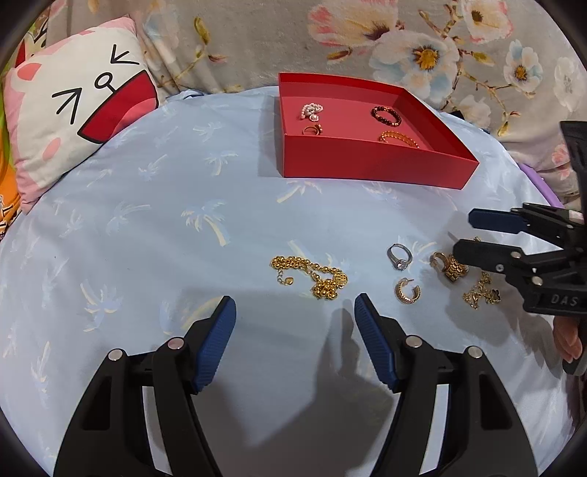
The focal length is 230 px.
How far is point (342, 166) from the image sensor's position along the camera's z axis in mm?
207

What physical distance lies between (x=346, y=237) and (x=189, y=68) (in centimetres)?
50.5

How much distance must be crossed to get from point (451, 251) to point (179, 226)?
234mm

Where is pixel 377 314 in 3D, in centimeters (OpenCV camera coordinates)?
(3.9, 3.5, 9.5)

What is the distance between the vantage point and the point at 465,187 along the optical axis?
243 mm

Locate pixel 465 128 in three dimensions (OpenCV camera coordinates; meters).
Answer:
(0.384, -0.246, 0.351)

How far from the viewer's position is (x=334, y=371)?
0.105 meters

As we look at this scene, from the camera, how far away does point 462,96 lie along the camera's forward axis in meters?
0.366

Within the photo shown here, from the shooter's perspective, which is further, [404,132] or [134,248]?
[404,132]

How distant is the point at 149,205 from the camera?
17.9cm

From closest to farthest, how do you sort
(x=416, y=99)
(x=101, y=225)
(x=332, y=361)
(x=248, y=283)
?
(x=332, y=361) < (x=248, y=283) < (x=101, y=225) < (x=416, y=99)

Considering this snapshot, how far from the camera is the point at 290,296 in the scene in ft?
0.441

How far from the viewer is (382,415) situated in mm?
87

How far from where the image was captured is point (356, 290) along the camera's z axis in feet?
0.459

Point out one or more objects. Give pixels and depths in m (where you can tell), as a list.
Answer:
- gold chain (315,276)
- cat-face pillow (73,110)
- floral blanket (404,44)
- red box (367,161): 0.203 m
- light blue palm-print cloth (147,220): 0.167 m

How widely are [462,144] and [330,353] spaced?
0.301 metres

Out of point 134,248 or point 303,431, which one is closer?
point 303,431

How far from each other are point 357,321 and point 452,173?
8.73 inches
